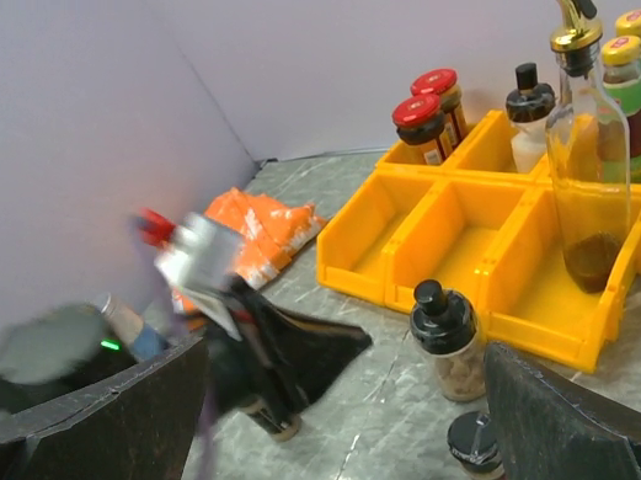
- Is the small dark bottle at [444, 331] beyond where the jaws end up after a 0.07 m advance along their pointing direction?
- yes
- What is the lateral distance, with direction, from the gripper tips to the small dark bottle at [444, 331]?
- right 0.077 m
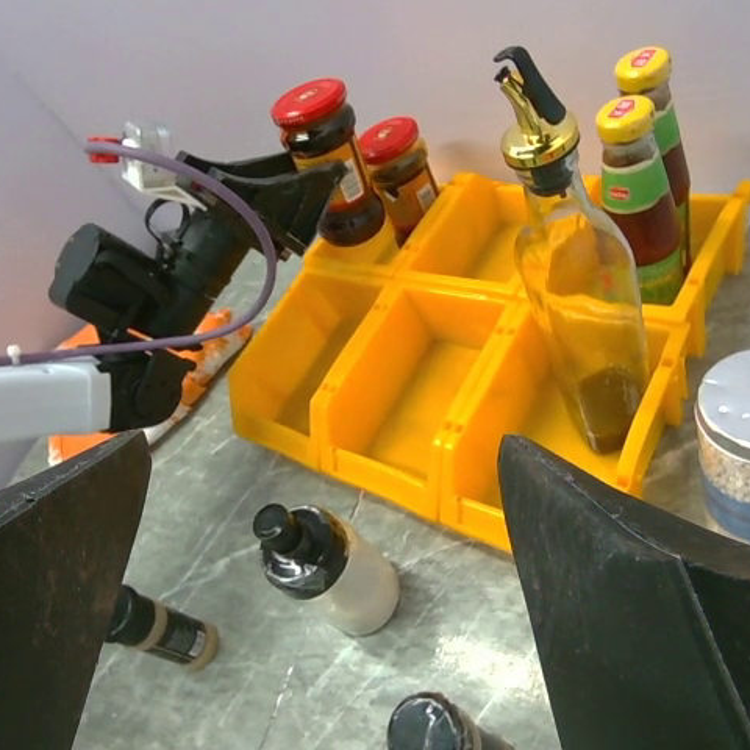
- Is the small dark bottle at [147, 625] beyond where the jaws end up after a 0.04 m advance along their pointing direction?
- yes
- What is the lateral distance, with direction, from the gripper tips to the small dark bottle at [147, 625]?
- left 0.139 m
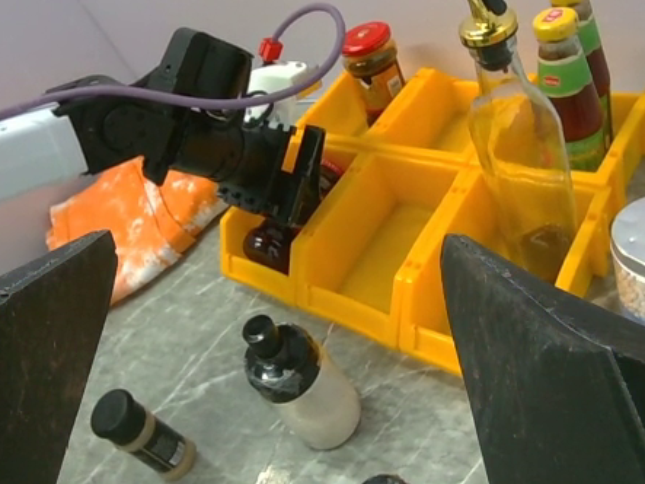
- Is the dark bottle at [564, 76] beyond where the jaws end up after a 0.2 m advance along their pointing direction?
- yes
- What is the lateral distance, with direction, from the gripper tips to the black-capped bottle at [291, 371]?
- right 0.002 m
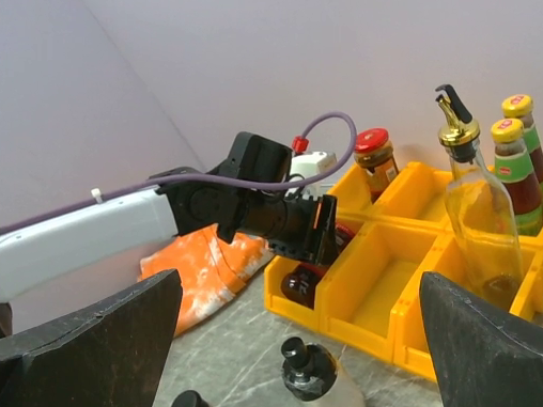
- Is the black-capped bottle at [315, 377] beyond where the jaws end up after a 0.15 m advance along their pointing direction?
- no
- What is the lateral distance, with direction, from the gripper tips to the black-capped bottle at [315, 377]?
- right 0.008 m
